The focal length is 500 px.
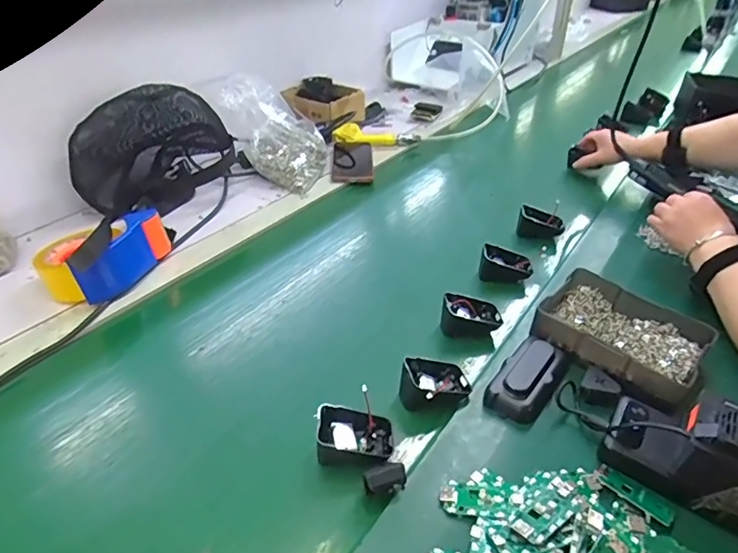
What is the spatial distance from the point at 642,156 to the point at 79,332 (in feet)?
2.927

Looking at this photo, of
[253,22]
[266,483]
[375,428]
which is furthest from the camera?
[253,22]

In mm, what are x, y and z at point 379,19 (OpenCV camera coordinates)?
(27, -658, 1292)

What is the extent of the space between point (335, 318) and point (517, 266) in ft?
0.832

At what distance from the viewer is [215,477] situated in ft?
2.166

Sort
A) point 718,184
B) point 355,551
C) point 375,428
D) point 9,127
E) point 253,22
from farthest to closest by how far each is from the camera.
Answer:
point 253,22 > point 718,184 > point 9,127 > point 375,428 > point 355,551

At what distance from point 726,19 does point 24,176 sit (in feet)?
5.790

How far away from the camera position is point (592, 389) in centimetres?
49.9

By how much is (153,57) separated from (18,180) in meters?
0.337

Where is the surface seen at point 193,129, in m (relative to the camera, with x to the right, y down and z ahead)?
(-0.296, -0.247, 0.850)

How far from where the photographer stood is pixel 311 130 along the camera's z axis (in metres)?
0.932

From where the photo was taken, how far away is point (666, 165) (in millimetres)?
849

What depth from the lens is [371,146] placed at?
3.435ft

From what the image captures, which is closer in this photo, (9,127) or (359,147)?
(9,127)

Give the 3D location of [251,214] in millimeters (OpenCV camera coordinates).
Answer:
(-193, -101, 827)

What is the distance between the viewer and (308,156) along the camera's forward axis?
2.911 feet

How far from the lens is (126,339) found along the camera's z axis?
26.38 inches

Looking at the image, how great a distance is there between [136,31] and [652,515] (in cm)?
103.2

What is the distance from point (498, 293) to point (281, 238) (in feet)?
1.212

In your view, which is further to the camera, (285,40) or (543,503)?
(285,40)

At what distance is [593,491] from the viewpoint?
0.427 meters

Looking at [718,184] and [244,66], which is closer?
[718,184]

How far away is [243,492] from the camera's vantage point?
665mm
